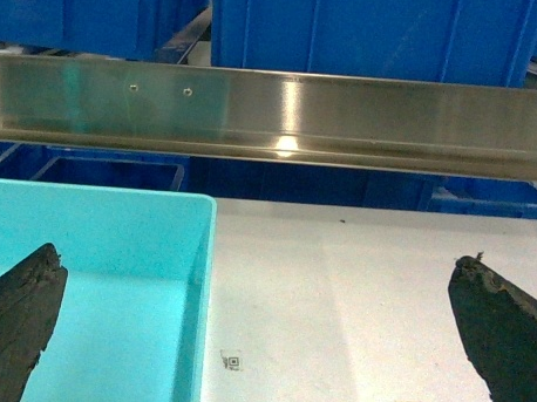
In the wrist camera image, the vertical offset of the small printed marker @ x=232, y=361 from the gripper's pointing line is 27.0 cm down.
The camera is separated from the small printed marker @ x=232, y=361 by 38.4 cm.
